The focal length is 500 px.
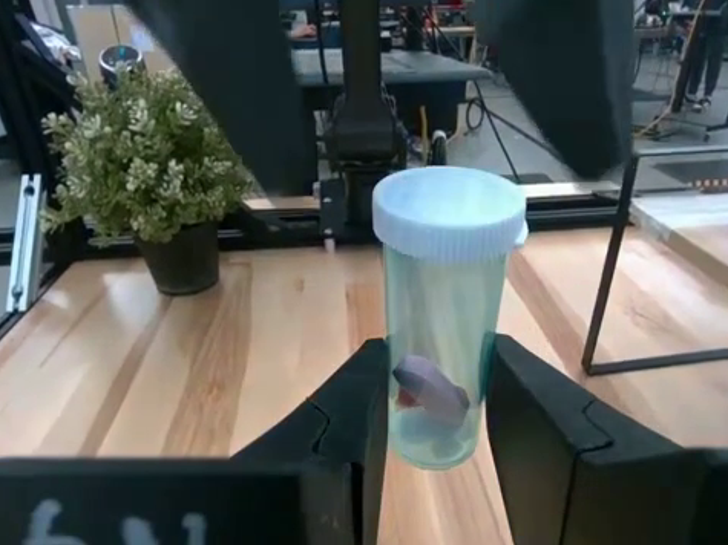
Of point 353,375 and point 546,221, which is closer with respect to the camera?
point 353,375

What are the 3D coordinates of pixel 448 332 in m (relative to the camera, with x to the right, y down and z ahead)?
(0.016, 0.011, 0.091)

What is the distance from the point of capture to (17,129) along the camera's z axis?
533 mm

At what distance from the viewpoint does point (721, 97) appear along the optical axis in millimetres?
4089

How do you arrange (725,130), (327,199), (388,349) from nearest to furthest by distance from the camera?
(388,349), (327,199), (725,130)

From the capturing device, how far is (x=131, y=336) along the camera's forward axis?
46.9 cm

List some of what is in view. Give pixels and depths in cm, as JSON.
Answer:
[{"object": "pale green medicine bottle", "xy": [446, 334], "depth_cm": 9.1}]

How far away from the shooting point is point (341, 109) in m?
0.533

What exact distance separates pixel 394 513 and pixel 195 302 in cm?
31.6

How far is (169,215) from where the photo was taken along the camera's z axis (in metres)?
0.434

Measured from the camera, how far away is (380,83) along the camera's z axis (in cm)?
51.6

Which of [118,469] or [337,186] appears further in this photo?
[337,186]

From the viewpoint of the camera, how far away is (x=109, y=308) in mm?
516

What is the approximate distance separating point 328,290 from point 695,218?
1.114 feet

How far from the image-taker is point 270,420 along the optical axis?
1.201 feet

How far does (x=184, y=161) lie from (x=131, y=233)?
0.084 meters

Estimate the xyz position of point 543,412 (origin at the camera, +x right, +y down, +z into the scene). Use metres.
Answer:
(0.026, 0.020, 0.071)

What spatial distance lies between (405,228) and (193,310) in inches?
18.24
